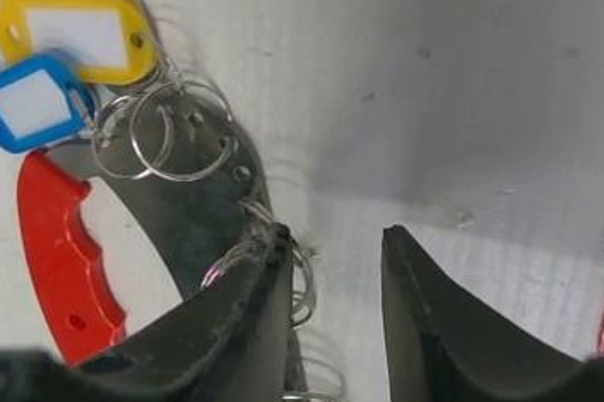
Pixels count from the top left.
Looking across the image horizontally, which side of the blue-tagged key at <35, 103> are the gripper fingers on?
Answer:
right
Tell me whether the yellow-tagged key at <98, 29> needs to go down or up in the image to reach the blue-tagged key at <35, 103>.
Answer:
down
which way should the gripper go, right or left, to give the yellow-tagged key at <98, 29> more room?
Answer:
right
